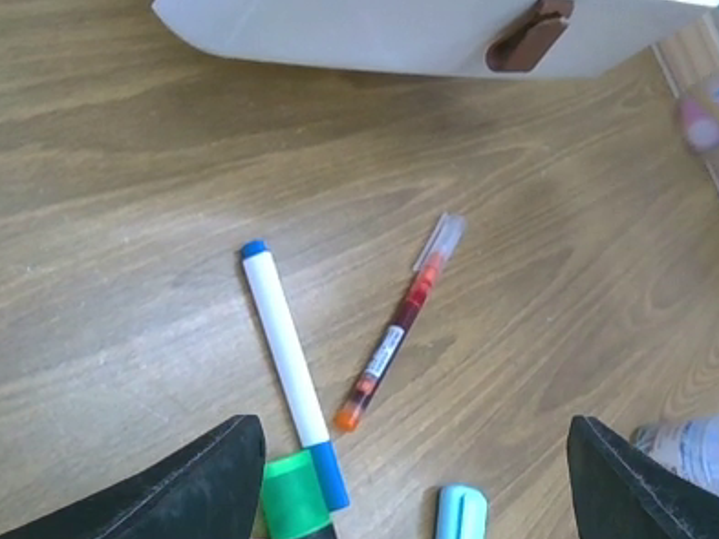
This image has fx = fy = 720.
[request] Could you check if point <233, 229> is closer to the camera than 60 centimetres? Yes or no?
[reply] yes
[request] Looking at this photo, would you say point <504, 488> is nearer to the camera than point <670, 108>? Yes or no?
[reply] yes
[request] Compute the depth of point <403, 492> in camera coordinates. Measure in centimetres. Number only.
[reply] 33.6
